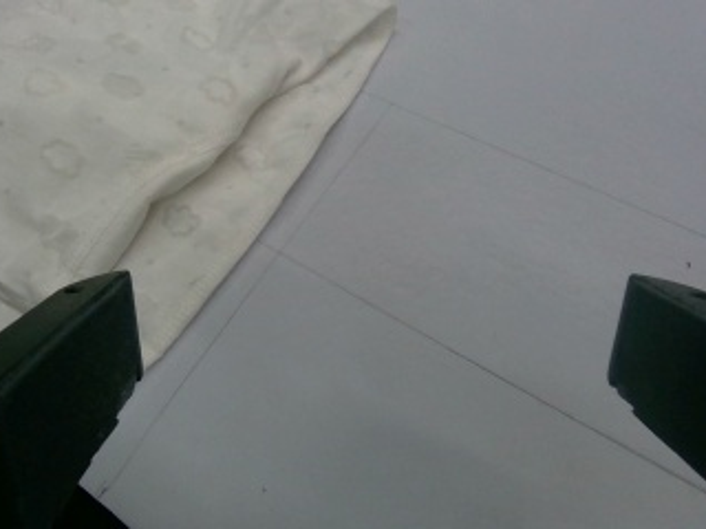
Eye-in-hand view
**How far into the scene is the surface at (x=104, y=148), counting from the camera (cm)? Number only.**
18.7

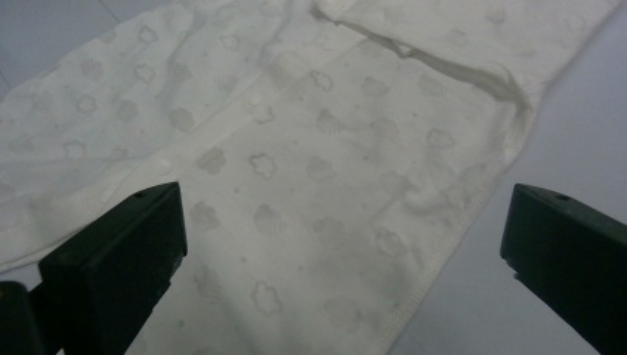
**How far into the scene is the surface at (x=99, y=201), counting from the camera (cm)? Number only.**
17.7

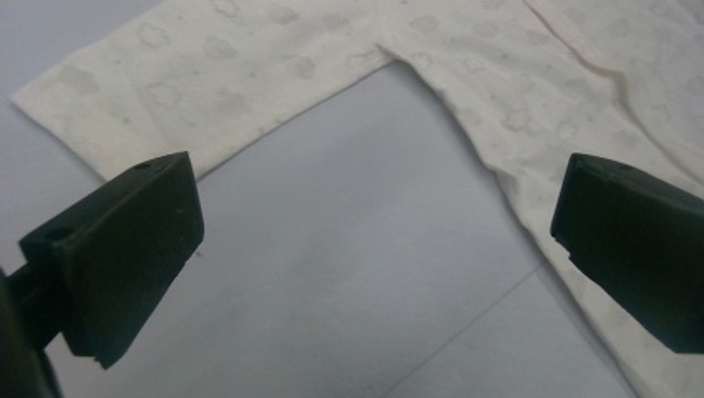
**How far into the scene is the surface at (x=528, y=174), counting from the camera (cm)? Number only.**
19.9

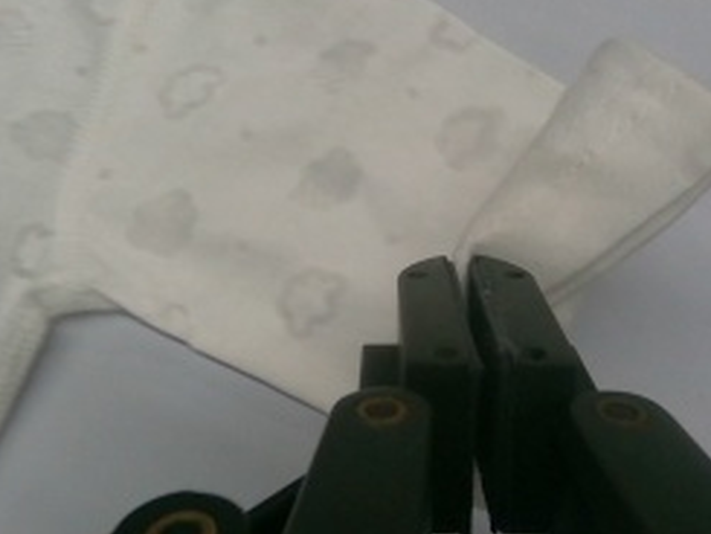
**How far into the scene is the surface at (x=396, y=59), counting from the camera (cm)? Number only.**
16.8

